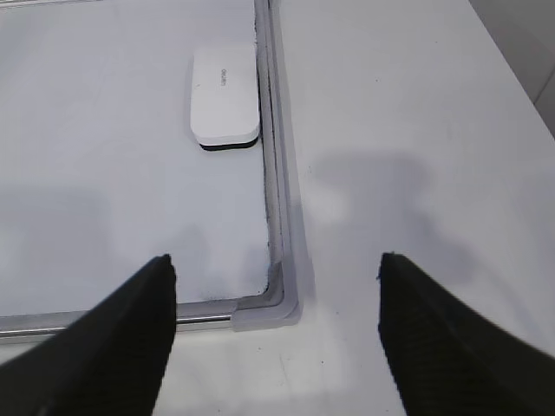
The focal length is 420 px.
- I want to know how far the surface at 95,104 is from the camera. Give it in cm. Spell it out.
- forty-four centimetres
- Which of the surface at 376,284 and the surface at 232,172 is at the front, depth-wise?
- the surface at 376,284
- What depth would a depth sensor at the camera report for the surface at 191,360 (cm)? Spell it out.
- twenty-nine centimetres
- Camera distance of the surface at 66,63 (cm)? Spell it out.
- forty-eight centimetres
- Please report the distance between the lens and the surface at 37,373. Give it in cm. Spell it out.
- seven centimetres
